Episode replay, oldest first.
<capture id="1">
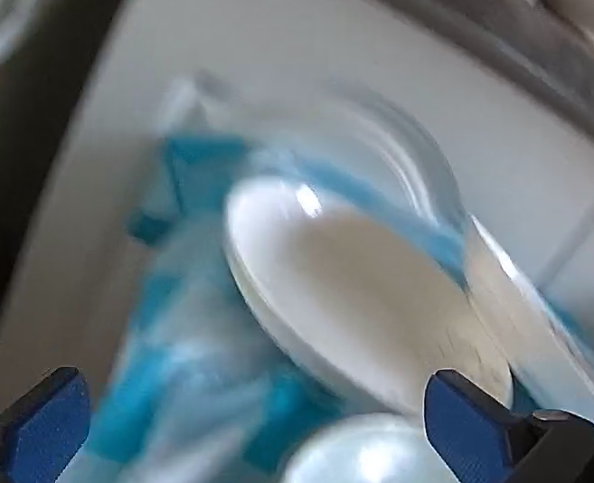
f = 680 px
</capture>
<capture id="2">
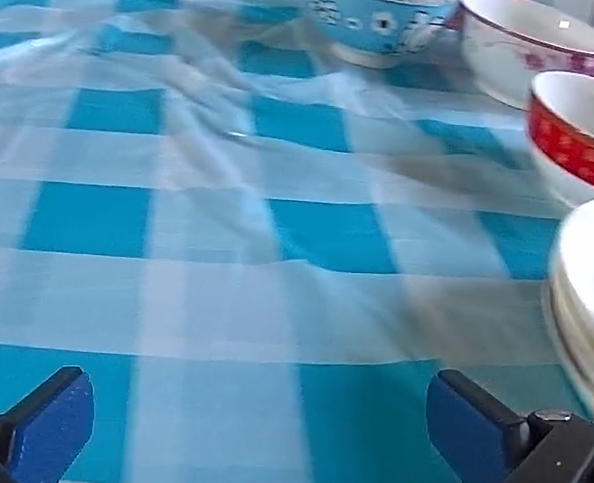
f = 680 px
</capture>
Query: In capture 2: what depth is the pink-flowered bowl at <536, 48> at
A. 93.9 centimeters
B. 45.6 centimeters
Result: B
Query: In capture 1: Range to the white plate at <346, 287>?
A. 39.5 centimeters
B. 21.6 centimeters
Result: A
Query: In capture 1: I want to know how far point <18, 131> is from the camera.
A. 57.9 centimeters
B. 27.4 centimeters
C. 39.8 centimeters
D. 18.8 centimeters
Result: A
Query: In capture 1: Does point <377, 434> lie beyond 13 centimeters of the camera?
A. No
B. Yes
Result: B
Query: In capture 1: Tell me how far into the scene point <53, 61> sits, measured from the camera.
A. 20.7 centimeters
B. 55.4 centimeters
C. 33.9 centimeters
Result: B
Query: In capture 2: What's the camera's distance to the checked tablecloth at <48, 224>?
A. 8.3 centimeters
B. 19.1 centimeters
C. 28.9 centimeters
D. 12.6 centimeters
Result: C
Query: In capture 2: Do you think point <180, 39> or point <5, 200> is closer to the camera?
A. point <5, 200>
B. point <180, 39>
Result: A
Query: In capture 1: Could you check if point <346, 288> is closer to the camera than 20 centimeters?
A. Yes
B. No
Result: B
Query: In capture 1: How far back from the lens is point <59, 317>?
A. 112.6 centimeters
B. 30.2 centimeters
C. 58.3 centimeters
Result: C
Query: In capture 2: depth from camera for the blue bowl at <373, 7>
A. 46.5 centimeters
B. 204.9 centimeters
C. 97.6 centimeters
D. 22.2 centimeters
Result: A
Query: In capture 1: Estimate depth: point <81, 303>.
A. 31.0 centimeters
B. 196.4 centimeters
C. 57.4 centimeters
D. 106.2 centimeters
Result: C
